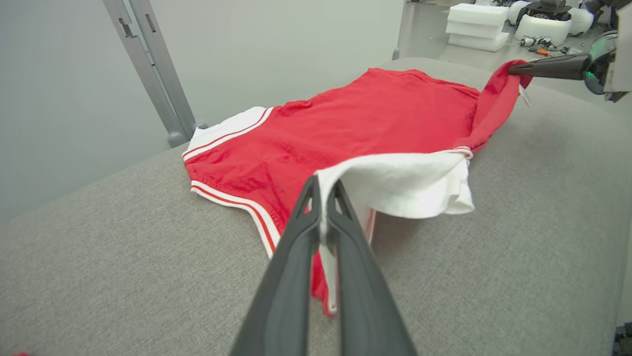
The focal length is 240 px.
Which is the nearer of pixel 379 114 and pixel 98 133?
pixel 379 114

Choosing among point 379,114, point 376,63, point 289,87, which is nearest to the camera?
point 379,114

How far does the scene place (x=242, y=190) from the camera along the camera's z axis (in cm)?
25.8

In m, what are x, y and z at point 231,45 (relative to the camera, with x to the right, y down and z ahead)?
(-0.224, -0.322, 0.621)

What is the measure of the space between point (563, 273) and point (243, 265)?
0.897 feet

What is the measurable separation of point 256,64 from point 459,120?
56.3 centimetres

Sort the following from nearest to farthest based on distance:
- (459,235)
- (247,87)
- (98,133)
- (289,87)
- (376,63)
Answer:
(459,235) → (98,133) → (247,87) → (289,87) → (376,63)

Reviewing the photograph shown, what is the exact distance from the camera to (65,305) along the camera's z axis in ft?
0.58

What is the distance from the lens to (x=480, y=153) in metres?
0.30

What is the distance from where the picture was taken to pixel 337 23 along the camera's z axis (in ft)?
2.69

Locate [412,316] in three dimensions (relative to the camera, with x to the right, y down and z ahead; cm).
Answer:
(6.8, 10.6, 17.0)

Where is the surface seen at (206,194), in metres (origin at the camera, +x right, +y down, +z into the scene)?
(-0.117, 0.027, 0.251)

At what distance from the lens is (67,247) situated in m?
0.22

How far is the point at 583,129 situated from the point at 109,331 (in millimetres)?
620

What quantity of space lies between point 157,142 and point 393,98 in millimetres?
576

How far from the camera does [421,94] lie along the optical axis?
408 mm

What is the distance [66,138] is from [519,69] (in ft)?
2.66

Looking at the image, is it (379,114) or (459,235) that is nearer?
(459,235)

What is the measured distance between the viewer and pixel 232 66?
0.65 m

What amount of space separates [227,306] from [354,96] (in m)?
0.36

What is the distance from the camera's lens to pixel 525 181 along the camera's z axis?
0.27 metres

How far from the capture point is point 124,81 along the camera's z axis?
501 millimetres

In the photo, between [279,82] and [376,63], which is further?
[376,63]
